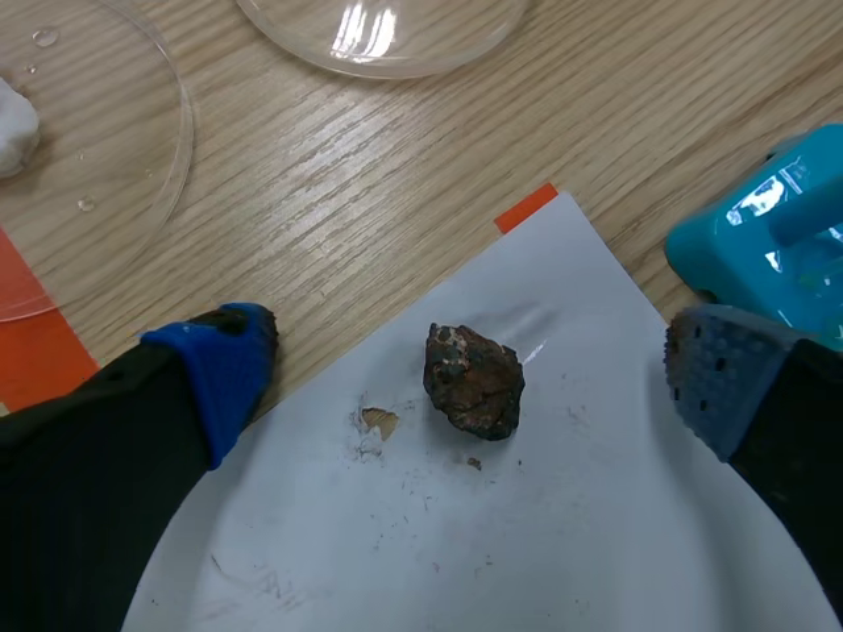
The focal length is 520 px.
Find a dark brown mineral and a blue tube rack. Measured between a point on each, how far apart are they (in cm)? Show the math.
Dark brown mineral: pixel (474, 382), depth ≈ 10.4 cm
Blue tube rack: pixel (771, 224), depth ≈ 12.1 cm
Difference across the image ≈ 8.0 cm
Depth difference = 12.1 - 10.4 = 1.7 cm
Distance = √(difference across the image² + depth difference²) = √(8.0² + 1.7²) = 8.2 cm
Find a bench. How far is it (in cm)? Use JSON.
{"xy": [397, 184], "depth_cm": 13.2}
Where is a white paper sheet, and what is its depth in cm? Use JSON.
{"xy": [553, 554], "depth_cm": 11.7}
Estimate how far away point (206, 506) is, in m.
0.112
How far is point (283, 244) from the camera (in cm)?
12.6
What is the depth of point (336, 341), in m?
0.122
